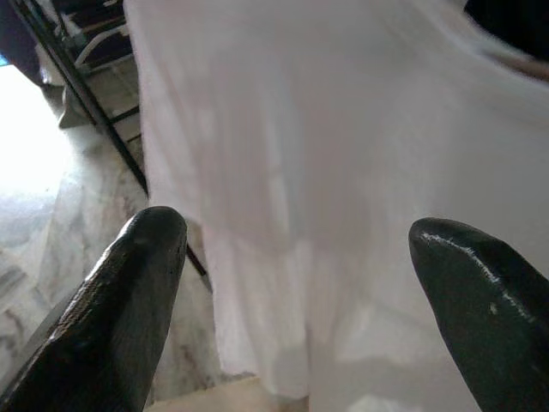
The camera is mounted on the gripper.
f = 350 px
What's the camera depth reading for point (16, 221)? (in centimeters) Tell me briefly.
106.1 centimetres.
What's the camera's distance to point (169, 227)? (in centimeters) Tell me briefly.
Approximately 9.0 centimetres.
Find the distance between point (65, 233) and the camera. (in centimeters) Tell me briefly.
It's about 101.4 centimetres away.
